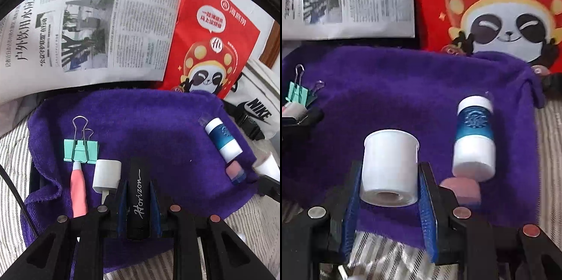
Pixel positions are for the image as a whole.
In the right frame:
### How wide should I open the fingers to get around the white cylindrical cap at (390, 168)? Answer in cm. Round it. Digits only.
3

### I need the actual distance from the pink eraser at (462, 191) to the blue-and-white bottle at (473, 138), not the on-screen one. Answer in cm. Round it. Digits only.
4

